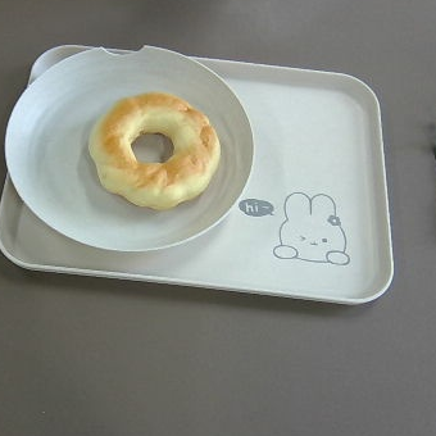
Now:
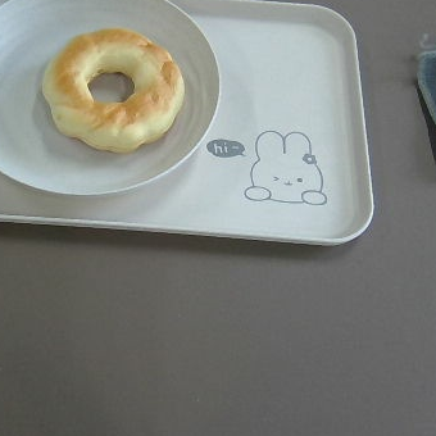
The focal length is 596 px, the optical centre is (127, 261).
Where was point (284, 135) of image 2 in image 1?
[310, 197]
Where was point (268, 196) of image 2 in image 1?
[295, 255]
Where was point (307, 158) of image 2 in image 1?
[331, 219]
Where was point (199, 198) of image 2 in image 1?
[231, 254]
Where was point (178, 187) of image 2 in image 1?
[212, 244]
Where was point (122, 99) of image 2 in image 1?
[162, 159]
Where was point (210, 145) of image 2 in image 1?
[242, 204]
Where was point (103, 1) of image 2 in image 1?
[146, 65]
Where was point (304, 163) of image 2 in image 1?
[329, 224]
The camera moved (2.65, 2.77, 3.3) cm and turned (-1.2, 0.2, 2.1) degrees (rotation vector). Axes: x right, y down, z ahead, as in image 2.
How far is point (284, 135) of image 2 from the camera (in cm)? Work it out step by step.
Same point in image 1: (310, 197)
Lens distortion: small
Corrected for the turn = (310, 197) rotated by (1.2, -0.2, -2.1) degrees = (305, 178)
Shift in y = 178 - 135 = 43 px
Pixels from centre = 178 - 261 = -83 px
Depth = (focal length * move down - pixels from centre * move ahead) / shift = (596 * 2.77 - (-83) * 3.3) / 43 = (1650.92 - (-273.9)) / 43 = 1924.82 / 43 = 44.8 cm
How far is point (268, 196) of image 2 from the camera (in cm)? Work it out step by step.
Same point in image 1: (295, 255)
Lens distortion: small
Corrected for the turn = (295, 255) rotated by (1.2, -0.2, -2.1) degrees = (292, 236)
Shift in y = 236 - 196 = 40 px
Pixels from centre = 236 - 261 = -25 px
Depth = (focal length * move down - pixels from centre * move ahead) / shift = (596 * 2.77 - (-25) * 3.3) / 40 = (1650.92 - (-82.5)) / 40 = 1733.42 / 40 = 43.3 cm
